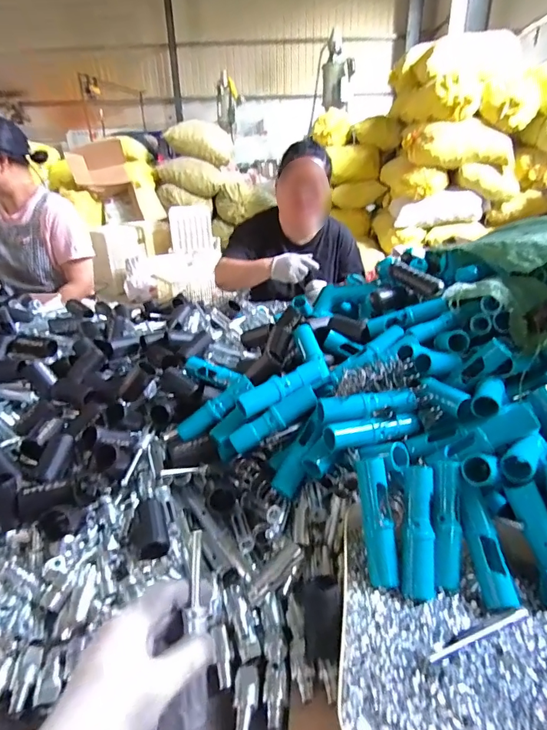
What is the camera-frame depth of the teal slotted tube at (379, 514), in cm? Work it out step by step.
Edge pixels: (370, 456), (385, 589)
Physical size parallel to the image plane ≈ 13.5 cm
Size in pixels = √((385 − 370)² + (589 − 456)²) = 134 px
Focal length ≈ 430 px
Depth = focal length × physical size ÷ size in pixels = 430 × 13.5 ÷ 134 = 43.3 cm
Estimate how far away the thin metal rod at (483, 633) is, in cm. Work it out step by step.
Edge pixels: (426, 659), (525, 608)
Physical size parallel to the image plane ≈ 9.8 cm
Size in pixels = √((525 − 426)² + (659 − 608)²) = 111 px
Depth = focal length × physical size ÷ size in pixels = 430 × 9.8 ÷ 111 = 38.0 cm
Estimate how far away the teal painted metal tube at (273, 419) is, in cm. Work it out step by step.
Edge pixels: (232, 447), (315, 393)
Physical size parallel to the image plane ≈ 12.7 cm
Size in pixels = √((315 − 232)² + (447 − 393)²) = 99 px
Depth = focal length × physical size ÷ size in pixels = 430 × 12.7 ÷ 99 = 55.2 cm
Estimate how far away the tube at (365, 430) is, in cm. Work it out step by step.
Edge pixels: (323, 440), (419, 424)
Physical size parallel to the image plane ≈ 11.3 cm
Size in pixels = √((419 − 323)² + (440 − 424)²) = 97 px
Depth = focal length × physical size ÷ size in pixels = 430 × 11.3 ÷ 97 = 50.1 cm
